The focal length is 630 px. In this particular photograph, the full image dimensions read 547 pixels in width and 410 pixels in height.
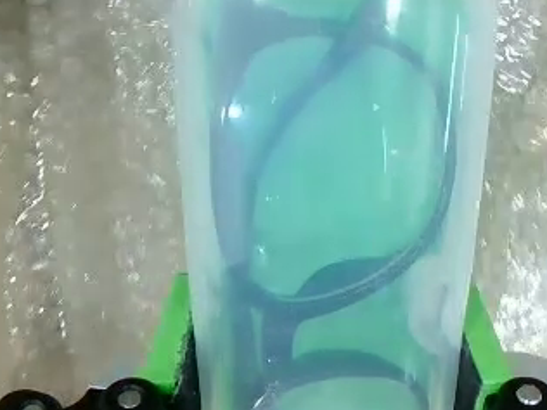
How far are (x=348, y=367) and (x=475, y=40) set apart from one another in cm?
6.8

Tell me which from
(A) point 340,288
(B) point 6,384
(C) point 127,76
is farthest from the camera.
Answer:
(B) point 6,384

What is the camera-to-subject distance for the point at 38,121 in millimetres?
195

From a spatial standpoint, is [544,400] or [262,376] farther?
[262,376]

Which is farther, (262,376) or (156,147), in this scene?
(156,147)

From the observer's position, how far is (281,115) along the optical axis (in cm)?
11.3

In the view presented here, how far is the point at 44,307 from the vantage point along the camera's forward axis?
22.7cm

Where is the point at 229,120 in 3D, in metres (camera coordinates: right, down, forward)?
(-0.008, -0.016, 0.115)

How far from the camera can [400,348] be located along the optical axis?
12.1cm

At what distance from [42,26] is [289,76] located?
0.354 ft

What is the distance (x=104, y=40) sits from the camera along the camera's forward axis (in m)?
0.178

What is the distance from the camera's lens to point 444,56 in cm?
10.7

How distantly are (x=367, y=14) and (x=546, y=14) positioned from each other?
6.4 centimetres

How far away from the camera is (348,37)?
0.107m

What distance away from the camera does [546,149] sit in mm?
156

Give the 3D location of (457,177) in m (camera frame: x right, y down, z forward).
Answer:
(0.035, -0.005, 0.114)

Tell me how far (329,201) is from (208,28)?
0.039 metres

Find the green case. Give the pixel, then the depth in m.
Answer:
(334, 165), 0.114 m
